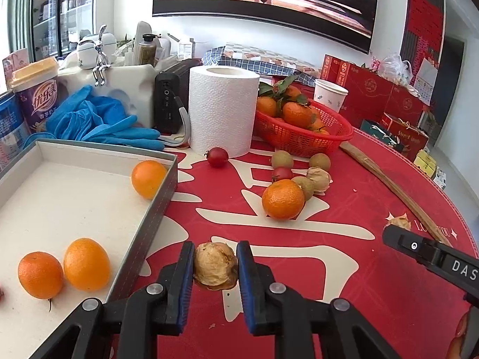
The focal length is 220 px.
Q1. The paper towel roll less wide than 58mm?
(A) No
(B) Yes
A1. A

Q2. Which of the paper towel roll or the papery husked fruit is the shorter distance from the camera?
(A) the paper towel roll
(B) the papery husked fruit
A2. B

Q3. i need the depth for the grey-walled white tray
(A) 148mm
(B) 96mm
A3. A

